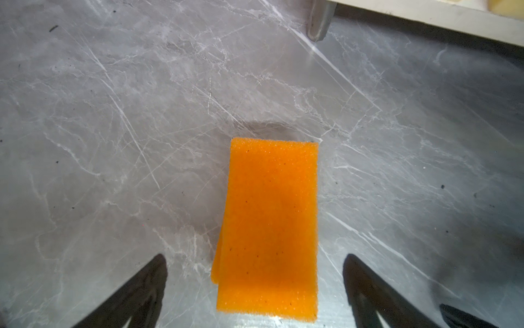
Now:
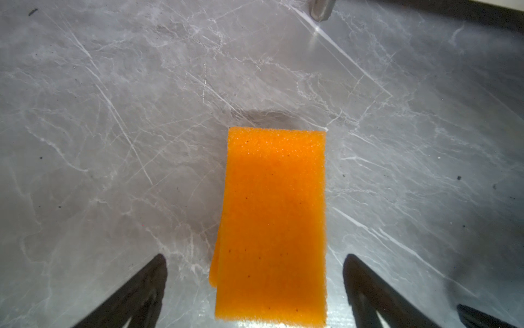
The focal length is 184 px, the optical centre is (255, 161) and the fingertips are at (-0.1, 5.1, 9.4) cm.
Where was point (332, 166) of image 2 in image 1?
[325, 174]
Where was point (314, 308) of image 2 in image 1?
[306, 302]
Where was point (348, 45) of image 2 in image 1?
[341, 63]
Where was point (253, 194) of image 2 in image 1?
[253, 198]
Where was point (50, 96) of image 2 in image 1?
[67, 106]
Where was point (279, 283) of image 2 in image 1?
[275, 280]
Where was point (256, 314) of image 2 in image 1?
[254, 308]
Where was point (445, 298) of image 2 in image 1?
[430, 298]
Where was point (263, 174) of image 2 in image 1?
[262, 180]
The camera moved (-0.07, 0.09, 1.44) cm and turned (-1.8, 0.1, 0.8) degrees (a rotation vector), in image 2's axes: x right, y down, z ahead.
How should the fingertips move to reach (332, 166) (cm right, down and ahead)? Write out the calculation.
Match in image 1: (325, 174)
Lens distortion: small
With the camera's turn undone = (325, 174) rotated by (1.8, -0.1, -0.8) degrees = (325, 167)
Disparity in x = 325 - 332 = -7 px, too small to triangulate
Depth ≈ 16.6 cm
Right of the camera = (x - centre x) · depth / focal length = (332 - 255) · 16.6 / 184 = 6.9 cm
Down from the camera = (y - centre y) · depth / focal length = (166 - 161) · 16.6 / 184 = 0.5 cm
Offset = (right, down, depth) - fingertips = (6.9, 0.5, 16.6) - (-0.1, 5.1, 9.4) = (7.0, -4.6, 7.2) cm
Between the fingers? no
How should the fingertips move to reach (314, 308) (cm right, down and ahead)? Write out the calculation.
Match in image 1: (306, 302)
Lens distortion: small
With the camera's turn undone = (306, 302) rotated by (1.8, -0.1, -0.8) degrees = (306, 292)
Disparity in y = 292 - 308 = -16 px
Pixels from centre = 292 - 161 = 131 px
Depth = (focal length · move down - pixels from centre · move ahead) / disparity = (184 · 0.09 - 131 · 1.44) / (-16) = (16.56 - 188.64) / (-16) = -172.08 / (-16) = 10.8 cm
Right of the camera ≈ 3.5 cm
Down from the camera ≈ 8.1 cm
Offset = (right, down, depth) - fingertips = (3.5, 8.1, 10.8) - (-0.1, 5.1, 9.4) = (3.6, 3.0, 1.4) cm
Between the fingers? no
